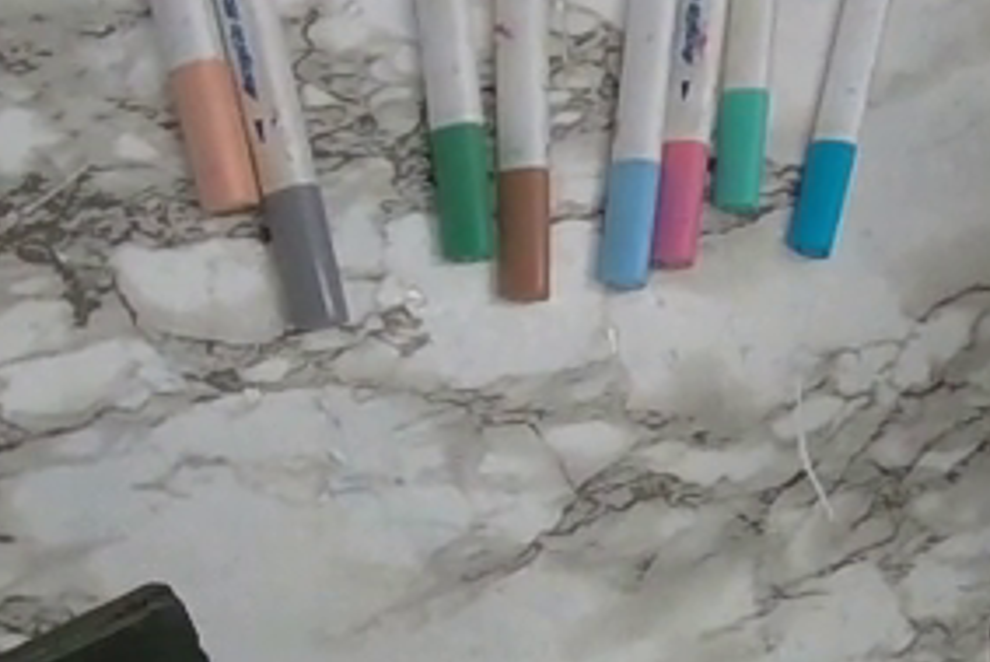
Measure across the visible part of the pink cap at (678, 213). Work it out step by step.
Physical span ≈ 3.2 cm
Endpoints: (672, 269), (688, 140)
Span in the image = √((688 − 672)² + (269 − 140)²) = 130 px
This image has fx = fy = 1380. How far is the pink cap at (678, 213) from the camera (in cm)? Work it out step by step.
Distance = focal length × physical span ÷ span in the image = 1380 × 3.2 ÷ 130 = 34.0 cm
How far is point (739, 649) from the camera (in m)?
0.359
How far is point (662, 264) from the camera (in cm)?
34.5
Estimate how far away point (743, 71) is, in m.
0.354
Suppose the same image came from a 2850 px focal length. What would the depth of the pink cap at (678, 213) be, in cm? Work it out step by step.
Distance = focal length × physical span ÷ span in the image = 2850 × 3.2 ÷ 130 = 70.2 cm
